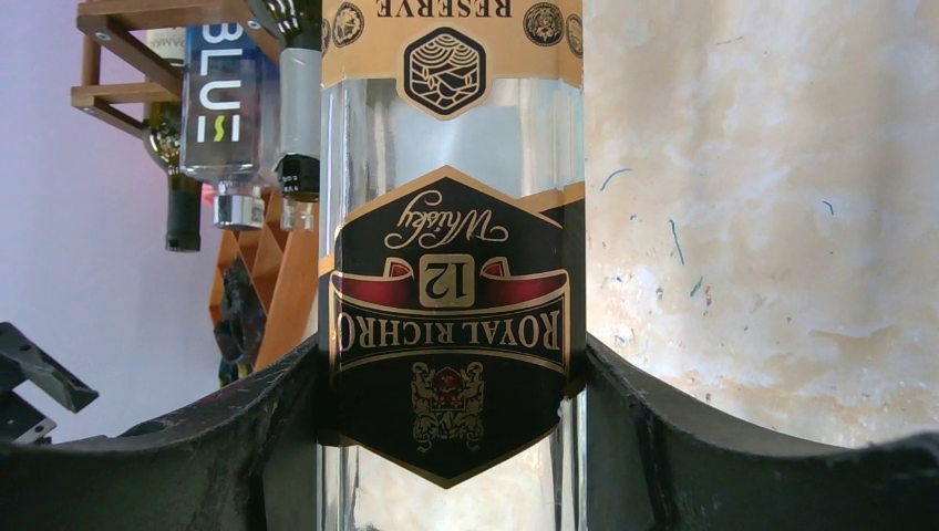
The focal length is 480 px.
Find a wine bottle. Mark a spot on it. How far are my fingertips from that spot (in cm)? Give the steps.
Where the fingertips would meet: pixel (457, 335), depth ≈ 14.9 cm
Wine bottle: pixel (229, 69), depth ≈ 33.1 cm
Forward = object depth − fingertip depth = 33.1 − 14.9 = 18.2 cm
Right of the fingertips ≈ -16.4 cm
Down from the fingertips ≈ -16.0 cm
Distance = √(forward² + right² + down²) = √(18.2² + (-16.4)² + (-16.0)²) = 29.3 cm
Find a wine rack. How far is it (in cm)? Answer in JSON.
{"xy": [285, 282], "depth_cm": 54.9}
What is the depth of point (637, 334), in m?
0.261
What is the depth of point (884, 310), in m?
0.183
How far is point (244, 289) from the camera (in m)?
0.612
